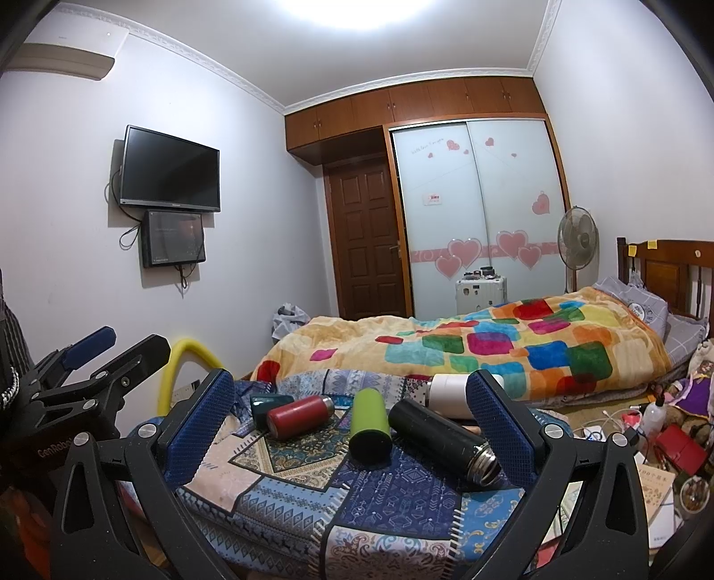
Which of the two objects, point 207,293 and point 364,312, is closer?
point 207,293

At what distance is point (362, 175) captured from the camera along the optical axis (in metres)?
2.89

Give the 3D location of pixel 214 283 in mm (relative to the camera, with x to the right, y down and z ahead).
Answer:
(-839, -76, 1588)

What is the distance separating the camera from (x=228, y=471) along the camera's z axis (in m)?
0.34

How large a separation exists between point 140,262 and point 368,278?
2.34 m

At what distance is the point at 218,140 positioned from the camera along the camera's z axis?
158.1 centimetres

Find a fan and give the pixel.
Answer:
(578, 243)

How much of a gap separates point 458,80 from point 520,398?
8.466ft

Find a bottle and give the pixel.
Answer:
(656,410)

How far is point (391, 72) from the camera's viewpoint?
1.87 meters

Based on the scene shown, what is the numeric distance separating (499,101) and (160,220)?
2.71m

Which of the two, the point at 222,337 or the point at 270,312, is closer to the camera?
the point at 222,337

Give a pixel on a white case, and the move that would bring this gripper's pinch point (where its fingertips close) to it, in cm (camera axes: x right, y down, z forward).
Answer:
[480, 287], offset (90.4, -9.2, 162.5)

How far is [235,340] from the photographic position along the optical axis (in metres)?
1.72

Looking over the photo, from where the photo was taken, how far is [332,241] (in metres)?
3.14

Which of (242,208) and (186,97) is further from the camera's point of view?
(242,208)

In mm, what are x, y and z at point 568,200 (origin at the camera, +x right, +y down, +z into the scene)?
(1837, -796, 1667)

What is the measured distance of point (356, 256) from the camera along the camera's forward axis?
3.07 meters

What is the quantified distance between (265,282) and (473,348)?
1677 millimetres

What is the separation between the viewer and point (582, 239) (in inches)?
51.22
